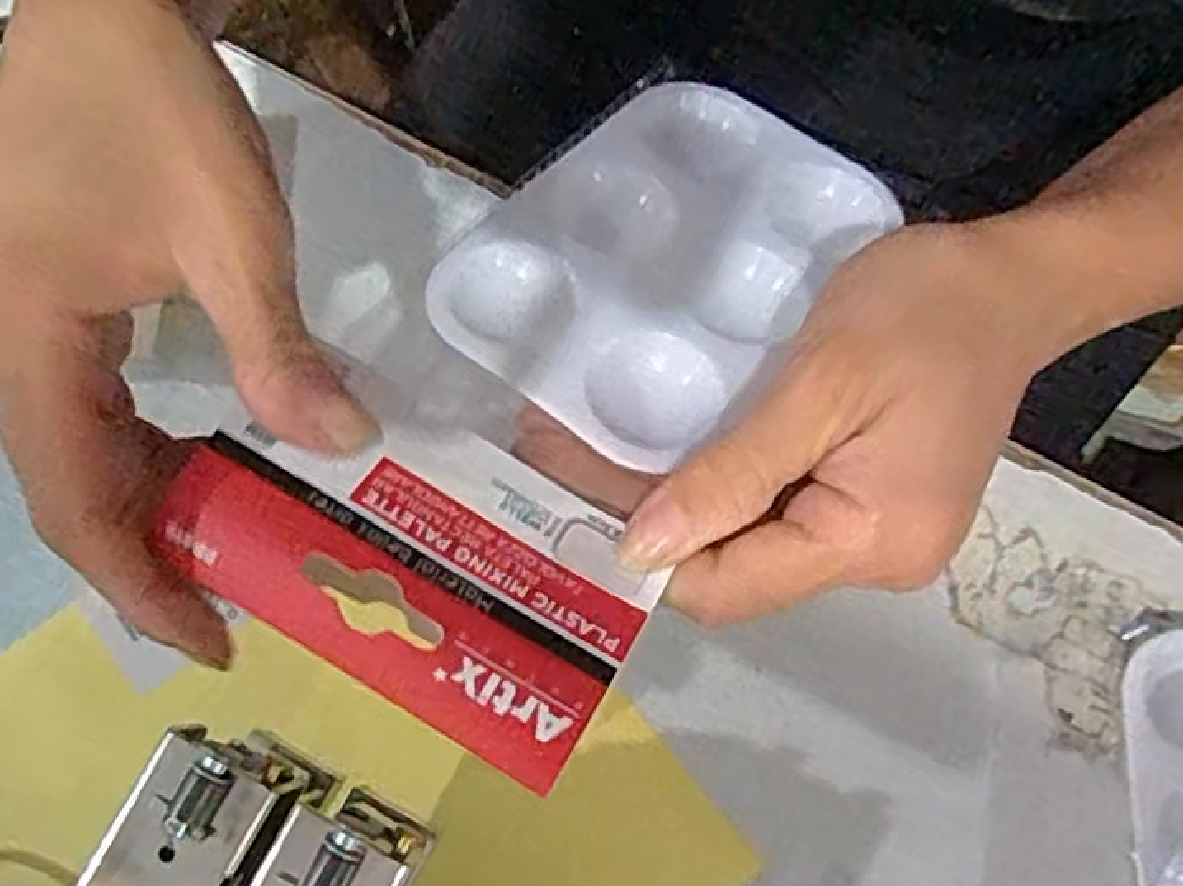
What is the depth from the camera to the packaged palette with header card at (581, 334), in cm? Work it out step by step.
Edges: (706, 85), (342, 673)
Physical size across the line of sight ≈ 17.0 cm
Apparent size = √((706 - 342)² + (673 - 85)²) = 692 px
Focal length ≈ 950 px
Depth = focal length · physical size / apparent size = 950 · 17.0 / 692 = 23.3 cm
